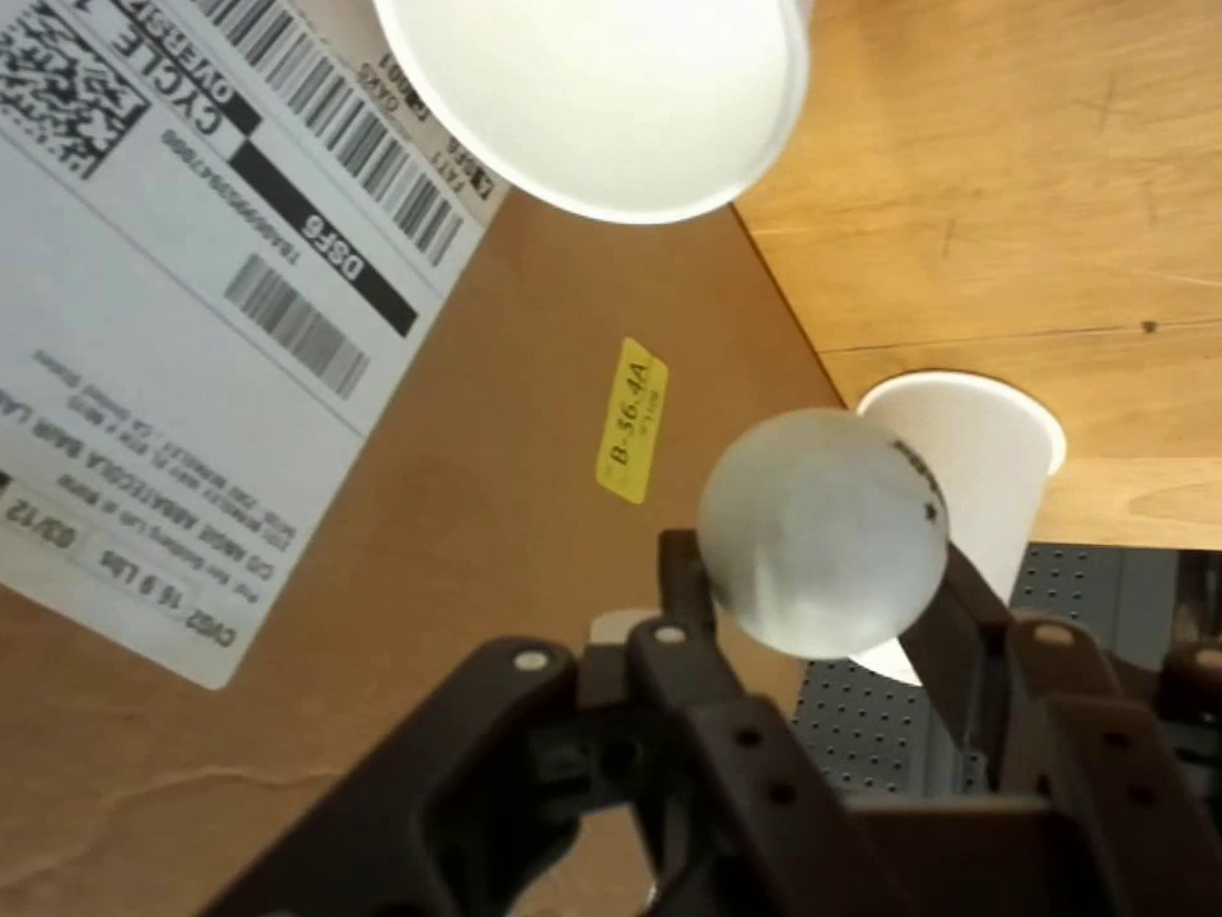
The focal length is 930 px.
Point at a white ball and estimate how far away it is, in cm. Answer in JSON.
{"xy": [822, 526], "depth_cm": 14.5}
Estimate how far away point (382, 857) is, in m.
0.086
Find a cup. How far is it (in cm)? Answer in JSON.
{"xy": [619, 99], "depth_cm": 21.2}
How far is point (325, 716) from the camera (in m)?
0.198
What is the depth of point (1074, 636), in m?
0.127
